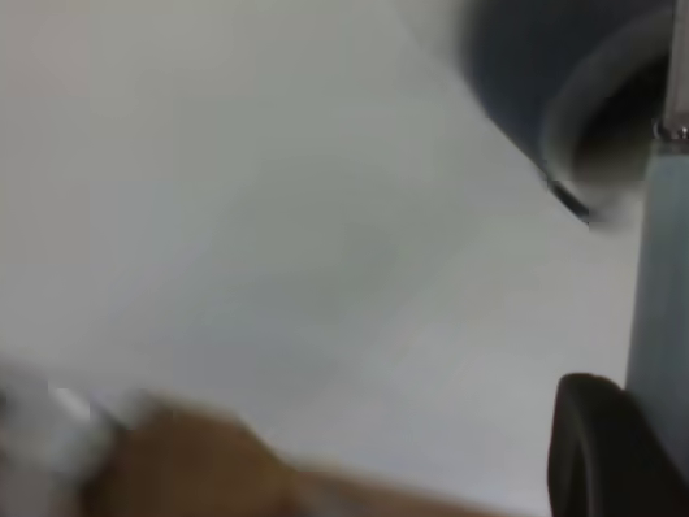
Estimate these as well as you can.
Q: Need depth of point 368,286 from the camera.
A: 438 millimeters.
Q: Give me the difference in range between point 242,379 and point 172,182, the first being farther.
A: 114 millimeters.
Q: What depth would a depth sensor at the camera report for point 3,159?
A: 322 millimeters.
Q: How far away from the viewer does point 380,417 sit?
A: 537 millimeters.
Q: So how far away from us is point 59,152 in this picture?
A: 326 millimeters.
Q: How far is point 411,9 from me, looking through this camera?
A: 324 millimeters.
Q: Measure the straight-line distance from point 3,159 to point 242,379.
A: 198 millimeters.
